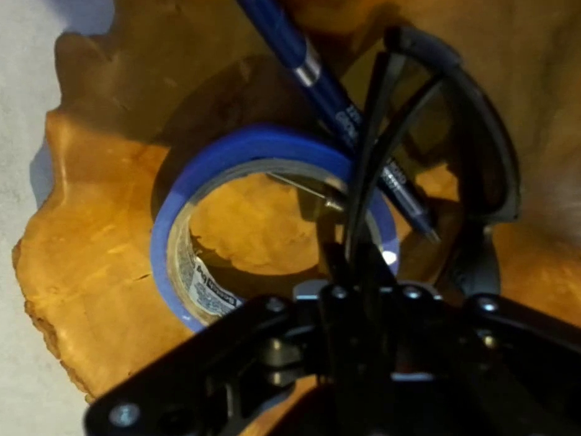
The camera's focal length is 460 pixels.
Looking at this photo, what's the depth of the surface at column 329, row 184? around 16 centimetres
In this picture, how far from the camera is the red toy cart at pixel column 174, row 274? I can't answer that: there isn't a red toy cart in the photo.
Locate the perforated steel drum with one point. No perforated steel drum in view, so I can't say.
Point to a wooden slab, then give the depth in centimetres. column 103, row 256, 18 centimetres
